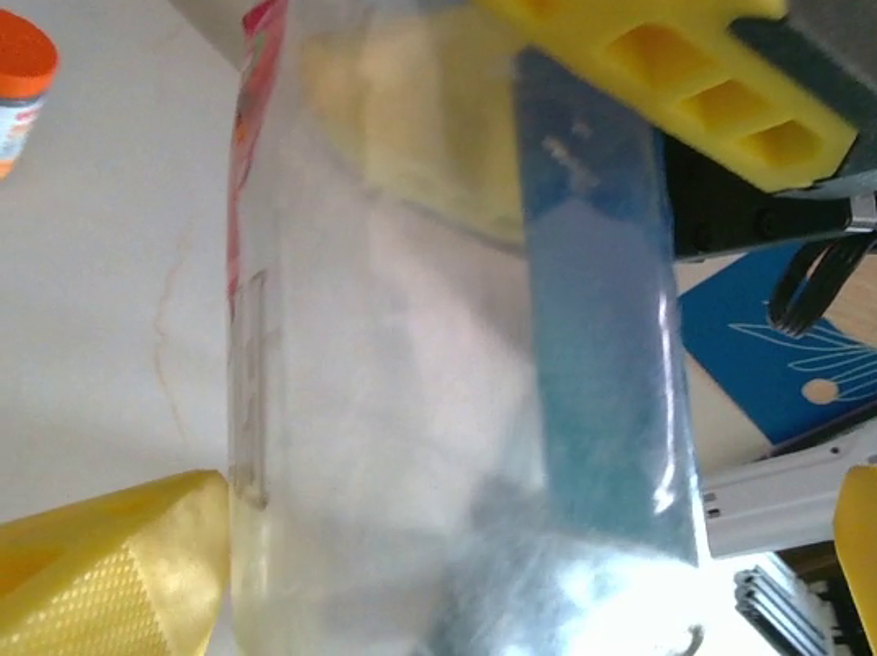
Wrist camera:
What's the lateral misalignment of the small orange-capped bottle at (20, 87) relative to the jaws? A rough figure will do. Maybe 28 cm to the left.
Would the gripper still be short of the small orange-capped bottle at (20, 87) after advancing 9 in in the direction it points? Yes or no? Yes
